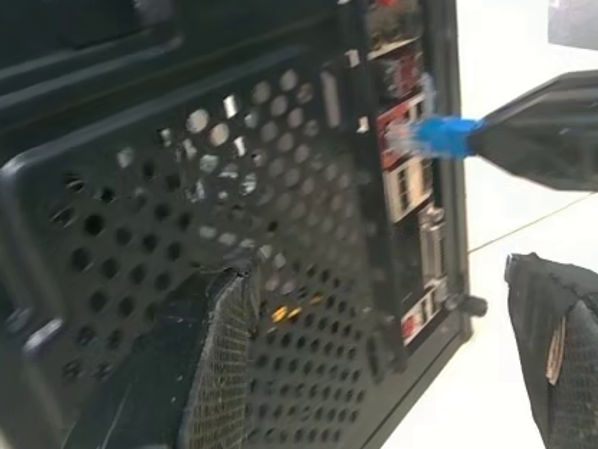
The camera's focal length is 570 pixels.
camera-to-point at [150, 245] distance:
13.7 cm
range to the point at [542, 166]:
15.4 cm
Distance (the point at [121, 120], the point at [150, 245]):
3.0 cm
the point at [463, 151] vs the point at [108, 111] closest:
the point at [108, 111]
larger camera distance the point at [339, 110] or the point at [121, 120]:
the point at [339, 110]
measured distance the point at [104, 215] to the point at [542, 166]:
11.4 cm
